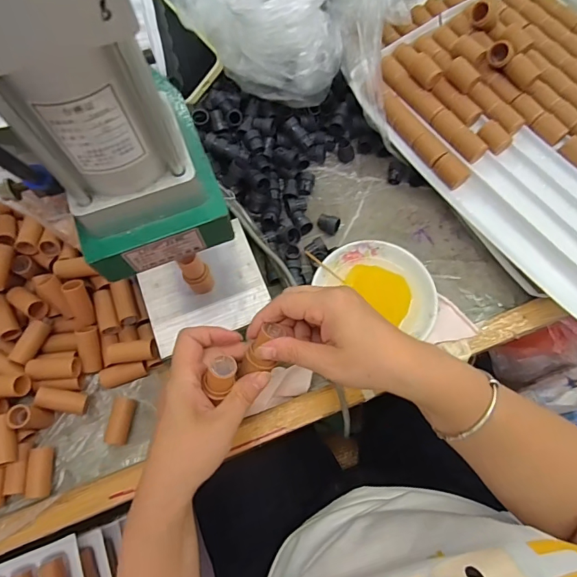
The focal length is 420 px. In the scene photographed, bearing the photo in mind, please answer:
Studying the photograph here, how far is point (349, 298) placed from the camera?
0.300 meters

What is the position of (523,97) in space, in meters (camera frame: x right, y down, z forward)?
(0.276, -0.224, 0.488)

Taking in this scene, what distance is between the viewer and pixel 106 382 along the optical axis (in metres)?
0.446

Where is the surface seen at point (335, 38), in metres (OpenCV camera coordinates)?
(0.052, -0.272, 0.461)

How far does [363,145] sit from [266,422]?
36.4cm

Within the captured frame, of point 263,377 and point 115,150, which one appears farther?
point 263,377

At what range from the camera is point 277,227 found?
50.0 cm

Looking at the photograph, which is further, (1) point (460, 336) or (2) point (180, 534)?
(1) point (460, 336)

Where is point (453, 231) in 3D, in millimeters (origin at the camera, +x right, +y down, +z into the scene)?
(203, -70, 513)

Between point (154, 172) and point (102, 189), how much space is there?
0.030 meters

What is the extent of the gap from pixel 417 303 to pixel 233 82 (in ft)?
1.138

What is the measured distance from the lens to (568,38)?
0.515 m

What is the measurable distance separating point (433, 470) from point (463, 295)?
0.643 ft

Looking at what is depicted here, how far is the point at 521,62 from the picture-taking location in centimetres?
47.6

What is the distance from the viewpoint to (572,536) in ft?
0.986

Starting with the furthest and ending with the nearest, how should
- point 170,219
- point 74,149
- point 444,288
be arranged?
point 444,288 > point 170,219 > point 74,149

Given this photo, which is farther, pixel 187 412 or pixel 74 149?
pixel 187 412

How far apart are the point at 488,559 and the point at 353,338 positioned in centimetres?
14.9

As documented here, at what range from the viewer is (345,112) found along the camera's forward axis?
0.539m

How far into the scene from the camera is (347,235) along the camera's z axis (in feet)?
1.695

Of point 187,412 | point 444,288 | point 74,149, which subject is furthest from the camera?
point 444,288

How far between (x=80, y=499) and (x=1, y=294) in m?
0.227

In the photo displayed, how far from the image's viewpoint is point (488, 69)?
495 millimetres
